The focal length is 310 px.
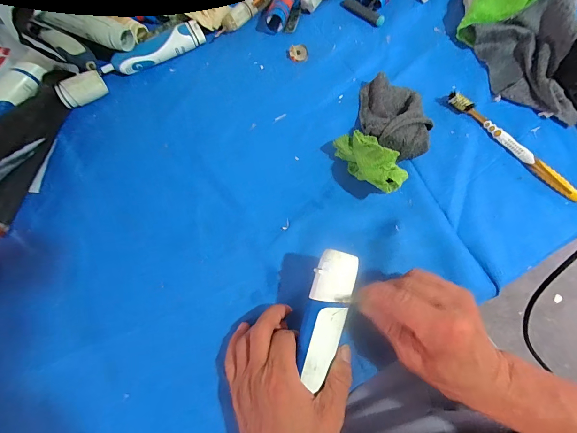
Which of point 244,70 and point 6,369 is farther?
point 244,70

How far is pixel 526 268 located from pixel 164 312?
0.380m

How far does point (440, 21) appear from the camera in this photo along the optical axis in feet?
1.471

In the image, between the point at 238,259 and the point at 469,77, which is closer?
the point at 238,259

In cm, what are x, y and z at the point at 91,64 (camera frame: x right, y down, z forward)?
(-26.8, -20.6, 42.3)

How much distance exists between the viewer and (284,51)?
1.432ft

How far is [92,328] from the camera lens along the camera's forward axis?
32.1 cm

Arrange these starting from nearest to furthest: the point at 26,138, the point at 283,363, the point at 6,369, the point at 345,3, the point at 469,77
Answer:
the point at 283,363 → the point at 6,369 → the point at 26,138 → the point at 469,77 → the point at 345,3

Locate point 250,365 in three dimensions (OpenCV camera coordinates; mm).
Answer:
(-33, 130, 272)

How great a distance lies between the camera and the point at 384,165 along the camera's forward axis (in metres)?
0.323

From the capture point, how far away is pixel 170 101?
416mm

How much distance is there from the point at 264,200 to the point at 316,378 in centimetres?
19.1

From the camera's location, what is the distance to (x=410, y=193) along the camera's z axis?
35.5cm

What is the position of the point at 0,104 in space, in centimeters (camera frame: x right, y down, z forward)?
(-35.7, -13.9, 38.5)

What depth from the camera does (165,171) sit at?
37.3cm

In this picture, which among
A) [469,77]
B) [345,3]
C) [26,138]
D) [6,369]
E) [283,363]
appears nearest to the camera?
[283,363]

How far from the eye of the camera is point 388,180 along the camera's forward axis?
1.055ft

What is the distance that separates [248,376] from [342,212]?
0.191 m

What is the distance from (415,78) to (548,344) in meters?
0.800

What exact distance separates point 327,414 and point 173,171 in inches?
11.77

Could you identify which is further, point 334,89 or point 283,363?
point 334,89

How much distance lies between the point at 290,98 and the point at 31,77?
33.5 cm

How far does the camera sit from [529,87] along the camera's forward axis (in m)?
0.392
